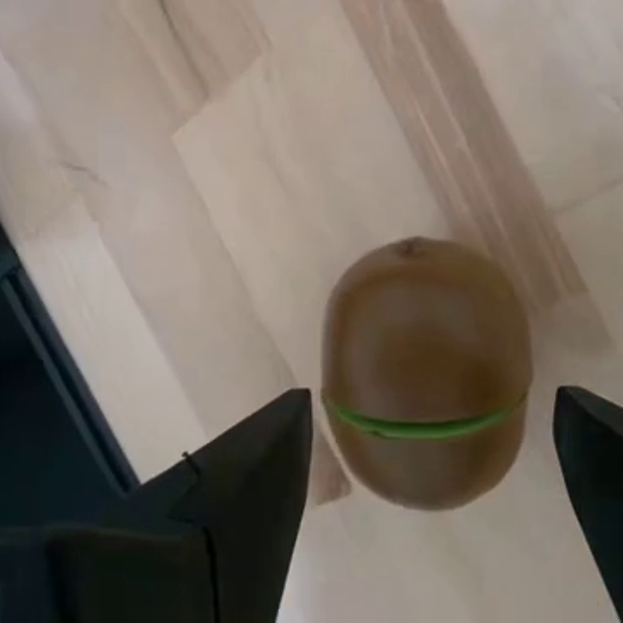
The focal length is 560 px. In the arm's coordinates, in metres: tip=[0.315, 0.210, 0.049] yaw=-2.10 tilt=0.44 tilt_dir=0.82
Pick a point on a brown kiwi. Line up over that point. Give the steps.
Brown kiwi: pixel (428, 362)
Spot straight below the gripper: (442, 398)
Error right in the image ~ -0.004 m
Error up in the image ~ 0.007 m
Image right, in the arm's axes = (cos(yaw), sin(yaw)) = (cos(-2.10), sin(-2.10)) = (-0.505, -0.863)
Image up, in the arm's axes = (-sin(yaw), cos(yaw)) = (0.863, -0.505)
Move = error right * image right + error up * image up = -0.004 * (-0.505, -0.863) + 0.007 * (0.863, -0.505) = (0.008, 0.000) m
Target = tip + move = (0.315, 0.210) + (0.008, 0.000) = (0.323, 0.210) m
Distance to move = sqrt(0.008**2 + 0.000**2) = 0.008 m
Already lined up (within 0.02 m)? 0.008 < 0.02, so yes
